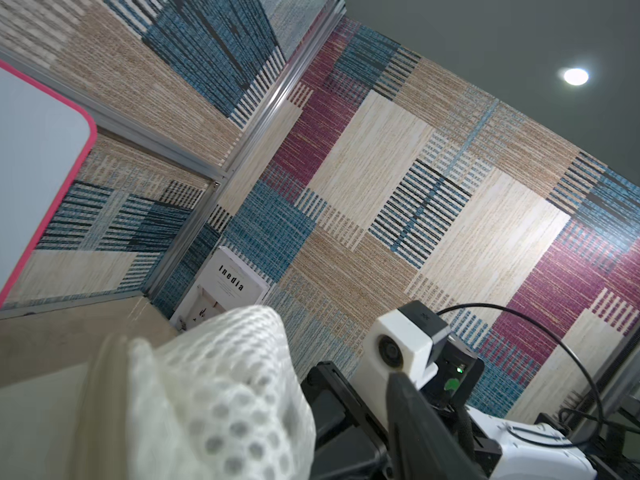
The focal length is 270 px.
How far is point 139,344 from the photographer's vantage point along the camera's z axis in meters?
0.073

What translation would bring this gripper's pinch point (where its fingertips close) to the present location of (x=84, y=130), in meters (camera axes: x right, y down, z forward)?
(-0.256, -0.158, 0.199)

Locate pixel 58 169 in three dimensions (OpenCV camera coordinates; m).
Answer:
(-0.275, -0.070, 0.293)

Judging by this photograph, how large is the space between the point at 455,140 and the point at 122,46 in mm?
684

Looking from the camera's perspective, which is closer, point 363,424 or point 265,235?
point 363,424

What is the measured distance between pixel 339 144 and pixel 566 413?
78.5cm

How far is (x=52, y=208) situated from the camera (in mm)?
301

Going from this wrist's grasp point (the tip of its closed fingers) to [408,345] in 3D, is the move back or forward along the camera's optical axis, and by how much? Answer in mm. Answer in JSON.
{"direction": "forward", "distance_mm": 59}

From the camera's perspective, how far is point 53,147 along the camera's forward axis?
11.20 inches

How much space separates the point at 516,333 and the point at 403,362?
0.624 metres

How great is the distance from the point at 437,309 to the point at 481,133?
0.419 m

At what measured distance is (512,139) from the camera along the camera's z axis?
0.626 metres

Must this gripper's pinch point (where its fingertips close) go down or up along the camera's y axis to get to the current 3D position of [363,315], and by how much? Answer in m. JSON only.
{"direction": "down", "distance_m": 0.130}

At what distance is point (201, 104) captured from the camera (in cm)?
59.6

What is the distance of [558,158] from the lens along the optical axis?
604mm

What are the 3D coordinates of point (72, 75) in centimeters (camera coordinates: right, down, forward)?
(-35.2, -22.0, 39.2)

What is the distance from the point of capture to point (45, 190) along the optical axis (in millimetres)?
292

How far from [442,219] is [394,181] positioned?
0.148 meters

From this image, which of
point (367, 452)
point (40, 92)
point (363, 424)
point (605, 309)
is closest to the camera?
point (367, 452)

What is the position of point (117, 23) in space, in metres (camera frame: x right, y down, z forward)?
(-0.293, -0.296, 0.396)

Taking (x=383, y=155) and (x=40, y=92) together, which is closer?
(x=40, y=92)

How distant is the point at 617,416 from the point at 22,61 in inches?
45.68

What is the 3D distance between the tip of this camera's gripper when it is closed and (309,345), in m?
0.644

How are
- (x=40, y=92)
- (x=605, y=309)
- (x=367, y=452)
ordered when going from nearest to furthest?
(x=367, y=452) → (x=40, y=92) → (x=605, y=309)

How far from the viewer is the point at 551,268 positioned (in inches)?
23.60

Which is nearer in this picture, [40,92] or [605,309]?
[40,92]

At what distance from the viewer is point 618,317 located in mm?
572
